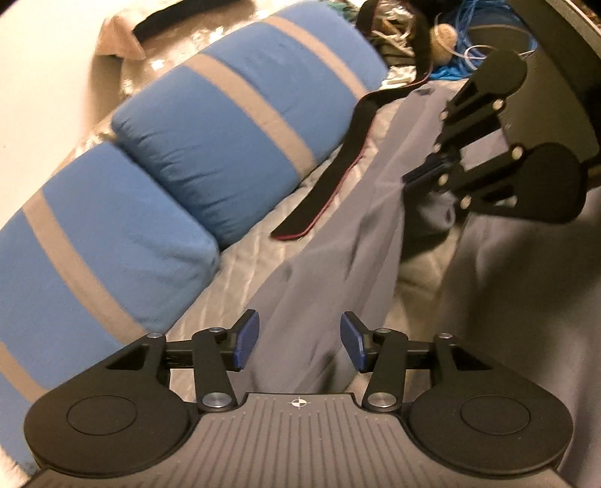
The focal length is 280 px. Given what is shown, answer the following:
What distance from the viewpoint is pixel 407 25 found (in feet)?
1.62

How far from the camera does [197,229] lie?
0.41 m

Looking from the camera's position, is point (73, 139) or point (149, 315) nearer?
point (149, 315)

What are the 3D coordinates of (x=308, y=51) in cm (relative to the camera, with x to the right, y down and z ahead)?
(2.1, -40.6, 46.2)

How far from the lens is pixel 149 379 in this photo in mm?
62

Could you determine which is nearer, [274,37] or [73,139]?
[274,37]

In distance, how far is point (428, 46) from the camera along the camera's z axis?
1.580 feet

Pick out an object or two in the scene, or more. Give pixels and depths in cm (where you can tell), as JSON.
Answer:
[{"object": "grey-blue zip-up garment", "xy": [338, 244]}, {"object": "quilted bed cover", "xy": [240, 278], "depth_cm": 37.2}]

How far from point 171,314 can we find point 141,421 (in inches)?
14.85

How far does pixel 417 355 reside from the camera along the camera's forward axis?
0.293ft

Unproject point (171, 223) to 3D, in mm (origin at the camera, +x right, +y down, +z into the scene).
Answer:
(-190, -42, 386)

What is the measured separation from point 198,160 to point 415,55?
1.851 ft

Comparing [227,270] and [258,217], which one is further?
[258,217]

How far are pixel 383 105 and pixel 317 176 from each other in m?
0.22

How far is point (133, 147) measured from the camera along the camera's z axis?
0.38 metres

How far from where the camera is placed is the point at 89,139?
415 millimetres

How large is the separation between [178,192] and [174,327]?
0.690 feet

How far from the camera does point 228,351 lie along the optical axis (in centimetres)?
9.4
